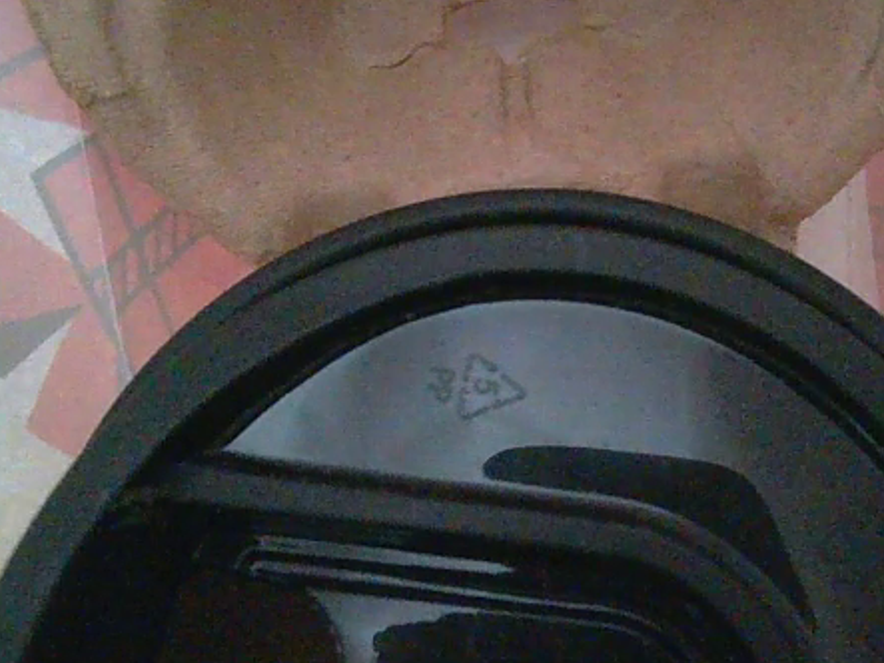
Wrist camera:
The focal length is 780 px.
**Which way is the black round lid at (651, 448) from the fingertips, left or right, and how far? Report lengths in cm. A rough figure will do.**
right: 1

